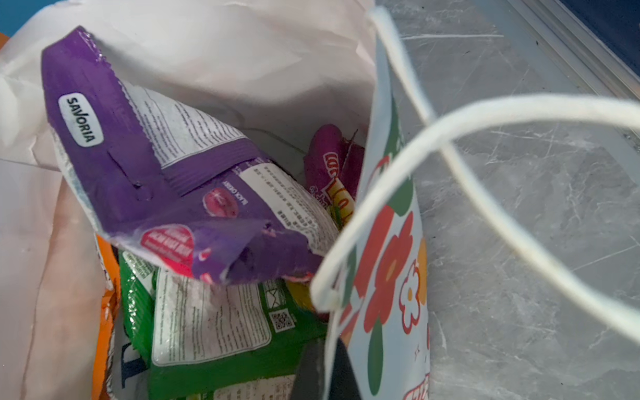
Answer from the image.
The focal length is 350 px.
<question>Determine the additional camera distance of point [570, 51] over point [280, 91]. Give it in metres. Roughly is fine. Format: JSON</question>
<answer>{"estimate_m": 0.15}</answer>
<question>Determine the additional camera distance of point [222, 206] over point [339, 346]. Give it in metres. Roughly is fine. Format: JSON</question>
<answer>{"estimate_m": 0.05}</answer>
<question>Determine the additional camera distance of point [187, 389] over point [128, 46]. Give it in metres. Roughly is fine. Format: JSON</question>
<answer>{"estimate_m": 0.04}</answer>
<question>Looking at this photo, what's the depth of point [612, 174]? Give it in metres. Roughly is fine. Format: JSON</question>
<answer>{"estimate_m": 0.28}</answer>
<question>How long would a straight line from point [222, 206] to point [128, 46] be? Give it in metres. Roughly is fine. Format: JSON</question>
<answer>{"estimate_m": 0.07}</answer>
